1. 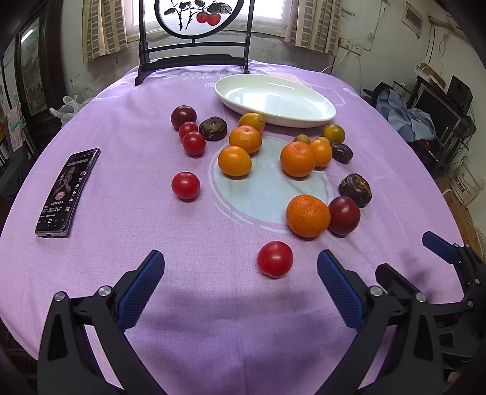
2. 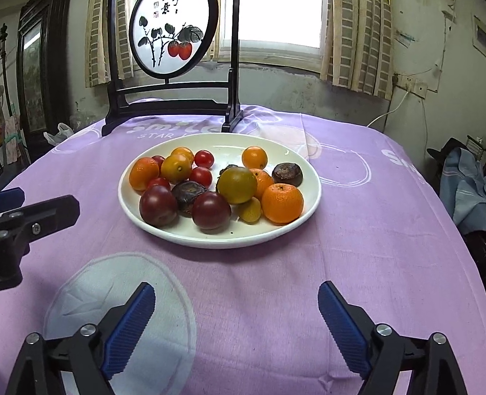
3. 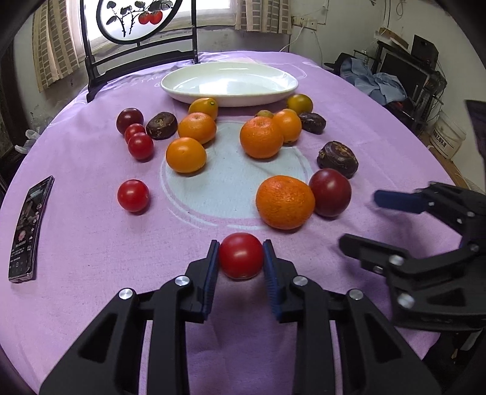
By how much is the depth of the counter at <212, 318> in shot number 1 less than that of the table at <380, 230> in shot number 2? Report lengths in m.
0.112 m.

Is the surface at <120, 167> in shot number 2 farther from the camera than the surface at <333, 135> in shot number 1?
Yes.

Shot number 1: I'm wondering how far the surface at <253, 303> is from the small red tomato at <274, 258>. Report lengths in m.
0.042 m.

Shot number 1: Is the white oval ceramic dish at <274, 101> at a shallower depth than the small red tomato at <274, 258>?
No.

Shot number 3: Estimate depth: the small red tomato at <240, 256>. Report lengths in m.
0.104 m.

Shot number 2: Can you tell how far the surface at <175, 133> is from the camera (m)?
0.440 m.

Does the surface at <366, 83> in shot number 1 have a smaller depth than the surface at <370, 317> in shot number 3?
No.

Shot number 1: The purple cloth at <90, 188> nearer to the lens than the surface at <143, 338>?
No.

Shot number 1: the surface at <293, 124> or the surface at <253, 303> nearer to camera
The surface at <253, 303>.

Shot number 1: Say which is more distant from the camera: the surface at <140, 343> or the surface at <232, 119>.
The surface at <232, 119>.

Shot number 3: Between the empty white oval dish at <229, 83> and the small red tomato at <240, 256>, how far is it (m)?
0.350 m.

